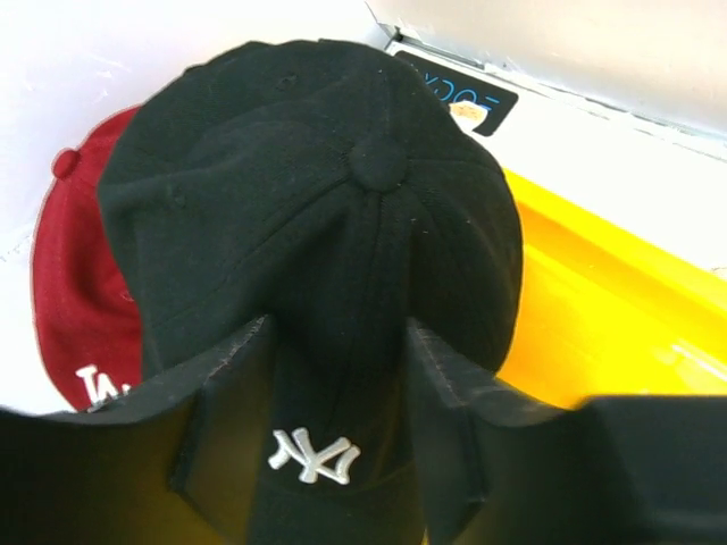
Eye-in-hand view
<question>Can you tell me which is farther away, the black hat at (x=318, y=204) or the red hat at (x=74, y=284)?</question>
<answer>the red hat</answer>
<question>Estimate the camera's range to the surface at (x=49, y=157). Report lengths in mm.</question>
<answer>269mm</answer>
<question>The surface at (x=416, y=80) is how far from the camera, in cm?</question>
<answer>14.3cm</answer>
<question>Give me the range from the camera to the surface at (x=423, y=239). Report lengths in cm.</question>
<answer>12.7cm</answer>
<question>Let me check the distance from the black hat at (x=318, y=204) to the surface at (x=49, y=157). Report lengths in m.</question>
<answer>0.235m</answer>
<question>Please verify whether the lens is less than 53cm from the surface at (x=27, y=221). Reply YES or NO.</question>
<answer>YES</answer>
